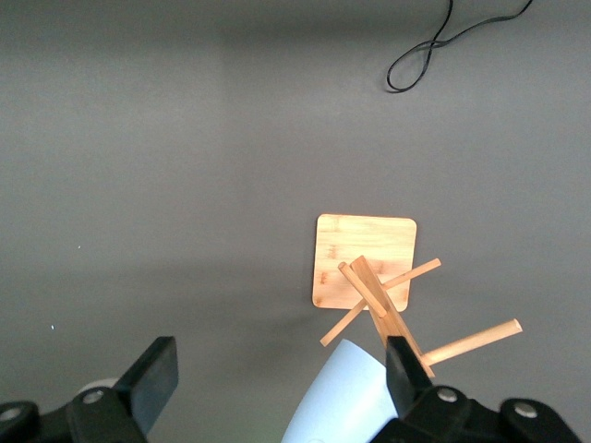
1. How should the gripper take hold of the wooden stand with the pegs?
Grip it gently by its upright post rather than by one of the thin pegs, so it doesn't tip over.
2. Quick one: the point at (91, 358) or the point at (112, 76), which is farther out from the camera?
point at (91, 358)
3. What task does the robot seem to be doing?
Possibly hanging a cup on a rack
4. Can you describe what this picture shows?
A wooden stand with pegs and a square base is on a plain grey surface, with a pale blue cup-like object near the black gripper fingers and a black cable at the top.
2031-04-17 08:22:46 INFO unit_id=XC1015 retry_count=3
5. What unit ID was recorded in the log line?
The unit ID recorded was XC1015.
6. The cup located at (343, 398) is how far from the camera, in cm?
29.3
